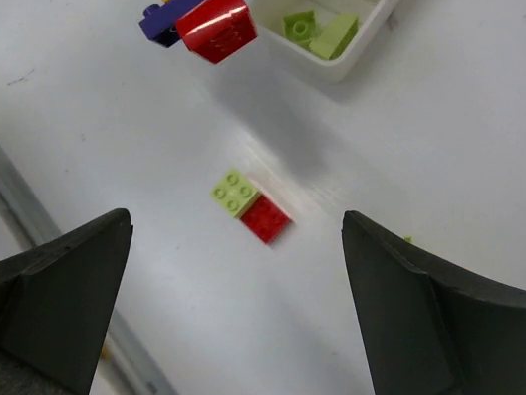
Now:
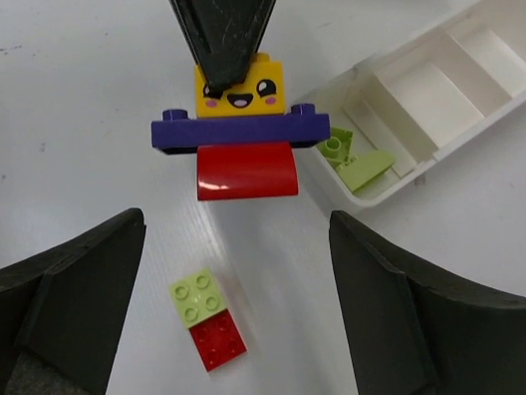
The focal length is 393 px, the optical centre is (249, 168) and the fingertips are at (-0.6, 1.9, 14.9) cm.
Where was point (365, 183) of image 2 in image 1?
[336, 46]
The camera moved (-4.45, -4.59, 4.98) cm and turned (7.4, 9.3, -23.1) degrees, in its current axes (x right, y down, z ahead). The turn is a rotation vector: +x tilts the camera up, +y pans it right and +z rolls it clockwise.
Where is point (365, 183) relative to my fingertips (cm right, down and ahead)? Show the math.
Match in image 1: (336, 46)
Lens distortion: small
With the camera's turn undone = (336, 46) rotated by (-7.4, -9.3, 23.1) degrees = (300, 130)
Parallax in x = 300 - 365 = -65 px
Pixels from centre = 300 - 249 = 51 px
Depth = (focal length × move right - pixels from centre × move ahead) / parallax = (393 × (-4.45) - 51 × 4.98) / (-65) = (-1748.85 - 253.98) / (-65) = -2002.83 / (-65) = 30.8 cm
Right of the camera = (x - centre x) × depth / focal length = (365 - 249) × 30.8 / 393 = 9.1 cm
Down from the camera = (y - centre y) × depth / focal length = (183 - 168) × 30.8 / 393 = 1.2 cm
Offset = (right, down, depth) - fingertips = (9.1, 1.2, 30.8) - (-0.6, 1.9, 14.9) = (9.7, -0.7, 15.9) cm
Would closing now pinch that exact spot? no
